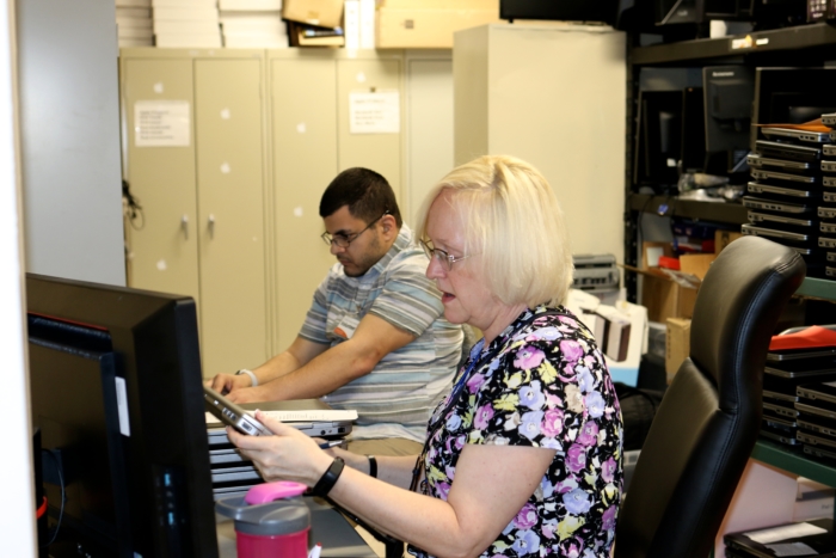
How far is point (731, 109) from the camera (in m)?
3.139
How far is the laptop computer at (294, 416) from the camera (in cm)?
149.4
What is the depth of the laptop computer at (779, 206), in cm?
209.6
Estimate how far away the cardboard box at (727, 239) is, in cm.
324.6
